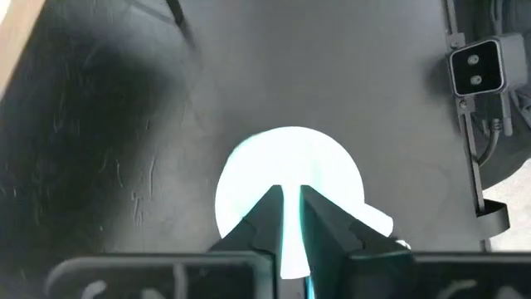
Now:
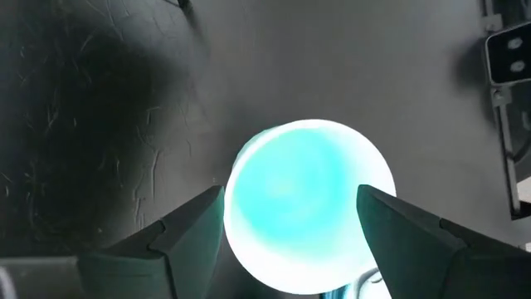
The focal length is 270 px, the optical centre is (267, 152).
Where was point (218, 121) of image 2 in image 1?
[210, 127]
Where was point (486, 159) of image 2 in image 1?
[454, 161]
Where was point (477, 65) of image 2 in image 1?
[444, 77]
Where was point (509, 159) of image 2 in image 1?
[473, 162]
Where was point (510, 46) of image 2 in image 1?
[470, 61]
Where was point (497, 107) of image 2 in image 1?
[462, 115]
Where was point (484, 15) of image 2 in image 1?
[450, 33]
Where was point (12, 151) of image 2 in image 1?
[20, 155]
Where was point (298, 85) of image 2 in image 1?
[283, 94]
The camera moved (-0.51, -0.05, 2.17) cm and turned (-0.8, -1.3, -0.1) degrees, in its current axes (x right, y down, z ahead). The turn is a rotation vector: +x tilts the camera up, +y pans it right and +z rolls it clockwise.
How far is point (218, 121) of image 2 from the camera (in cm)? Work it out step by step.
In image 1: (210, 127)
Lens distortion: small
With the camera's turn undone = (210, 127) rotated by (0.8, 1.3, 0.1) degrees = (216, 123)
Parallax in x = 216 − 218 = -2 px, too small to triangulate
Estimated depth ≈ 21.2 cm
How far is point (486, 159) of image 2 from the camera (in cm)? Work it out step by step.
In image 1: (454, 161)
Lens distortion: small
With the camera's turn undone = (454, 161) rotated by (0.8, 1.3, 0.1) degrees = (463, 158)
Parallax in x = 463 − 486 = -23 px
Pixels from centre = 463 − 267 = 196 px
Depth = (focal length × move right − pixels from centre × move ahead) / parallax = (270 × (-0.51) − 196 × 2.17) / (-23) = (-137.7 − 425.32) / (-23) = -563.02 / (-23) = 24.5 cm
